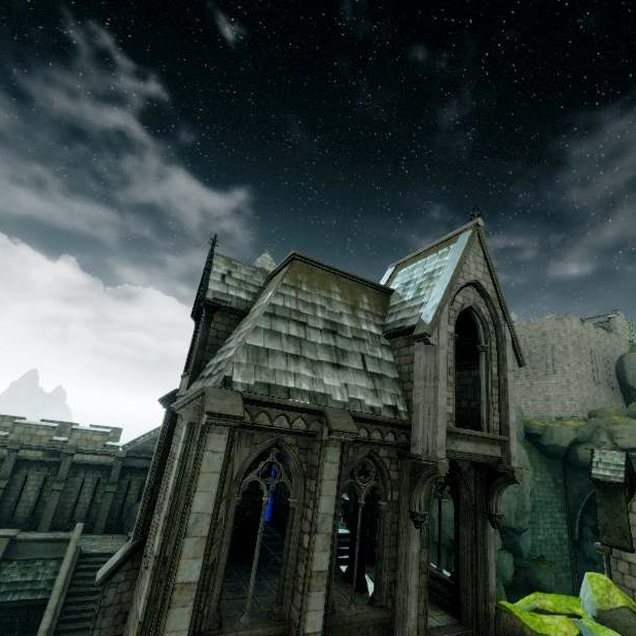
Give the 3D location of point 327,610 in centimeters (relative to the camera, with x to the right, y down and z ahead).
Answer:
(26, 795, 882)

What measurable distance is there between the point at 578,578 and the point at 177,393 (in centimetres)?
4075

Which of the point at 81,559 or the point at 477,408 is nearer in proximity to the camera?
the point at 477,408

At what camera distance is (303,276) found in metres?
13.1

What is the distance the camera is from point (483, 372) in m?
12.7

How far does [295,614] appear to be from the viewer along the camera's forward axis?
320 inches

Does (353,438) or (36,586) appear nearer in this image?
(353,438)

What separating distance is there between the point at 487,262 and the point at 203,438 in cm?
1249

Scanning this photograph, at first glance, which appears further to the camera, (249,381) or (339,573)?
(339,573)

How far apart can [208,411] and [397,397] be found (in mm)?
6801

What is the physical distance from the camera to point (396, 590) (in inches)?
386

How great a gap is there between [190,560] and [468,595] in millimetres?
10053

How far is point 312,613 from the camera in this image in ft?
26.4

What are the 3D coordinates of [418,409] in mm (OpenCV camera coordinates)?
(3295, 3010, 10809)

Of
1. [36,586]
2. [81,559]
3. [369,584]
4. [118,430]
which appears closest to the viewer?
[369,584]

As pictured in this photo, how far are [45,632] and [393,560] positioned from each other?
52.0ft

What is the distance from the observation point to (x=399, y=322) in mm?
12942

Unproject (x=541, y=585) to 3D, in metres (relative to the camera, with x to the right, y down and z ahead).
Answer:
(17.87, 21.38, 26.14)

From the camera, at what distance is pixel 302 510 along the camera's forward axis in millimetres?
9056

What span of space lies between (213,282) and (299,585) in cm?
1066

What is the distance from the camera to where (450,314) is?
12239mm

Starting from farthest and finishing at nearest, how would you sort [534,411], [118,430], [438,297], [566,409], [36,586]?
1. [534,411]
2. [566,409]
3. [118,430]
4. [36,586]
5. [438,297]

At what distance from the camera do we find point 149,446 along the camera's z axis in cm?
2331
